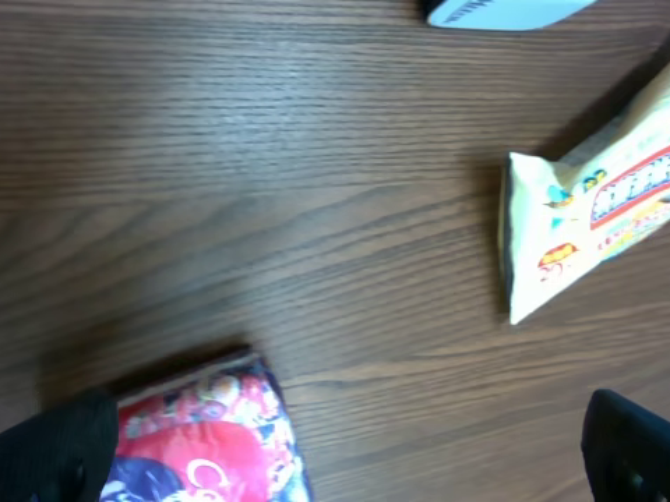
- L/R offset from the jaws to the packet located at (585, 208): Right 0.155 m.
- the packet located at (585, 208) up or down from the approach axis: Down.
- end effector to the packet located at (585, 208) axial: 0.201 m.
